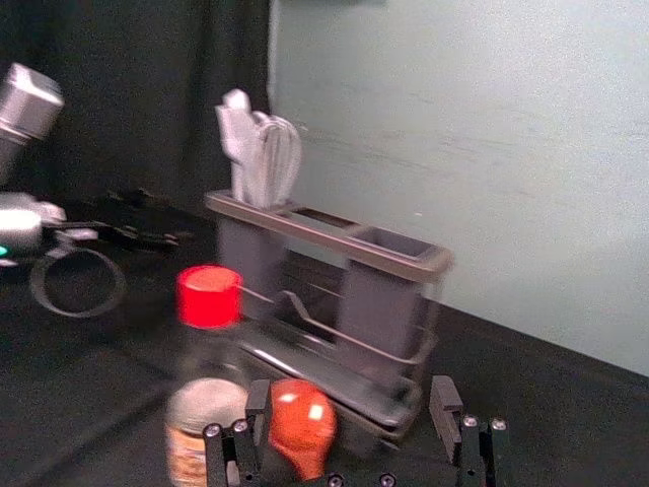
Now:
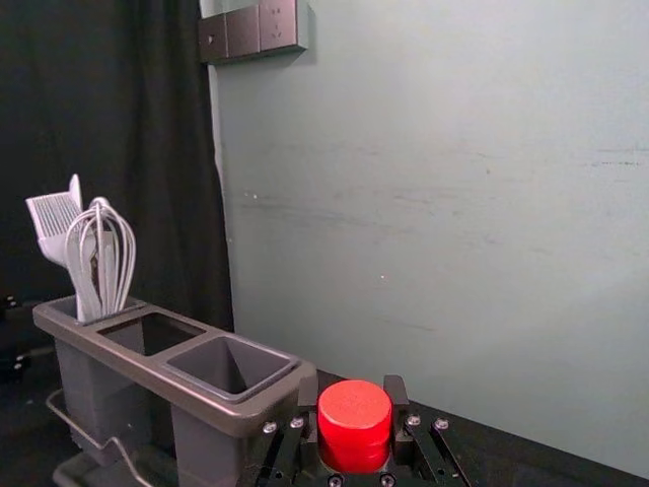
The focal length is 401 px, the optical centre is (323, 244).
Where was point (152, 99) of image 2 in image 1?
[218, 22]
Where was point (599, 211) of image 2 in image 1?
[622, 175]
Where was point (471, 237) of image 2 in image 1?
[504, 187]
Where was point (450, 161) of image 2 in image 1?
[498, 117]
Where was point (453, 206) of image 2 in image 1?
[494, 157]
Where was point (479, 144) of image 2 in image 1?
[527, 104]
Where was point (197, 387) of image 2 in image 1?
[384, 251]
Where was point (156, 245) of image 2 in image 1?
[208, 164]
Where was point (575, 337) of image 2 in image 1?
[578, 279]
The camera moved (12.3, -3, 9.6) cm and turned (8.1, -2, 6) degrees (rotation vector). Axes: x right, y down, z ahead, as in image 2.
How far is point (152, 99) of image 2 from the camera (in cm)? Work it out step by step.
Same point in image 1: (218, 22)
Lens distortion: small
Corrected for the turn = (218, 22) rotated by (-8.1, 2, -6) degrees = (221, 103)
Shift in x = 221 - 152 = 69 px
Pixels from centre = 221 - 323 = -102 px
Depth = (focal length * move right - pixels from centre * move ahead) / shift = (401 * 12.3 - (-102) * 9.6) / 69 = (4932.3 - (-979.2)) / 69 = 5911.5 / 69 = 85.7 cm
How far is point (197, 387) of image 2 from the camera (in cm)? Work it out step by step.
Same point in image 1: (384, 251)
Lens distortion: small
Corrected for the turn = (384, 251) rotated by (-8.1, 2, -6) degrees = (403, 301)
Shift in x = 403 - 197 = 206 px
Pixels from centre = 403 - 323 = 80 px
Depth = (focal length * move right - pixels from centre * move ahead) / shift = (401 * 12.3 - 80 * 9.6) / 206 = (4932.3 - 768) / 206 = 4164.3 / 206 = 20.2 cm
